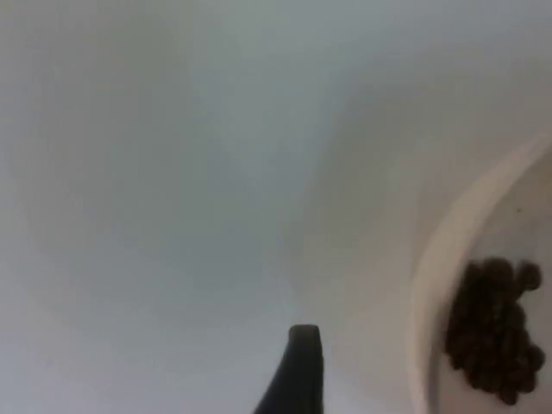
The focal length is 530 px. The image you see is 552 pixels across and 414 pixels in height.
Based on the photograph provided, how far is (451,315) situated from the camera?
191 millimetres

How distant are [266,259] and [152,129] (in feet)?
0.193

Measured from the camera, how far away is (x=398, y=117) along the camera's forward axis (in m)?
0.188

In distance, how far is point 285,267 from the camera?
188mm

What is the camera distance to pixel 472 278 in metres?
0.192

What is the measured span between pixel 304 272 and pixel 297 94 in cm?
6.2

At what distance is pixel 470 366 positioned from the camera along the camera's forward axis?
0.191 m

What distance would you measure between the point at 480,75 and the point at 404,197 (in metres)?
0.051

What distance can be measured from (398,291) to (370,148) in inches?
2.10

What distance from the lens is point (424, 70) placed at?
187 millimetres

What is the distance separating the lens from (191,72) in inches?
6.93

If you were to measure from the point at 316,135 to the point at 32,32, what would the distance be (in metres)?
0.097

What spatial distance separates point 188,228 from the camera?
0.181 meters

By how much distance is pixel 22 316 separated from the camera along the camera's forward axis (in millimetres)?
177

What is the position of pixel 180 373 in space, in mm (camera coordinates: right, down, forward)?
(-35, 55, 186)

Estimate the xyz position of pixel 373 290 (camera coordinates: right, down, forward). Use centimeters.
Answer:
(3.4, 2.7, 19.3)

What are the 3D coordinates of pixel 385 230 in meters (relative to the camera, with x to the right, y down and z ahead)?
(0.038, 0.005, 0.192)

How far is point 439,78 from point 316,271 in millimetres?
81
